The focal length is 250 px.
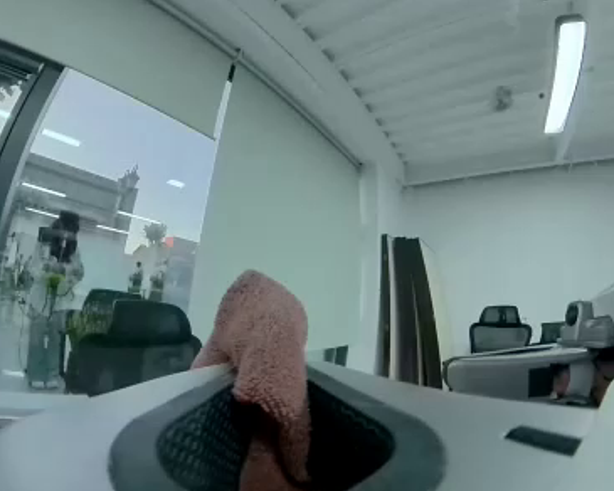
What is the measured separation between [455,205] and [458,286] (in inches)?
40.13

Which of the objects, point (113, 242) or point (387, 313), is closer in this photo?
point (113, 242)

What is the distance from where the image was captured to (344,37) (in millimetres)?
1595

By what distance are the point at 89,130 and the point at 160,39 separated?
2.100 feet

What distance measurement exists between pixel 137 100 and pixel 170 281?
0.895m

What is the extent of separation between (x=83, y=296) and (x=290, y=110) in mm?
1828

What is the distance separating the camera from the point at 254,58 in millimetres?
1464

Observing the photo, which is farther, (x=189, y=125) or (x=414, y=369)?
(x=414, y=369)

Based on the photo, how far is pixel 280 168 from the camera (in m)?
1.684

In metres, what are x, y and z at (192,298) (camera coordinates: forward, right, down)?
(1.118, -0.539, 0.258)

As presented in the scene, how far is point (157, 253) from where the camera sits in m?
1.077

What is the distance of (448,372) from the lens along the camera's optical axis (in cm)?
17.9

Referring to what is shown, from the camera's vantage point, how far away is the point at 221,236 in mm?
1272

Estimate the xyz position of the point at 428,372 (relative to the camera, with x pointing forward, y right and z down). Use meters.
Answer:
(2.168, 1.144, 1.166)

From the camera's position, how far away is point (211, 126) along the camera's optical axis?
4.099 ft

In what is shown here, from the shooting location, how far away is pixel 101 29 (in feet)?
2.350

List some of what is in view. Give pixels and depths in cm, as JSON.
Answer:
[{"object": "pinkish-brown cloth", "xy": [263, 374], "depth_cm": 8.3}]

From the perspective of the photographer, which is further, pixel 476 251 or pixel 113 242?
pixel 476 251
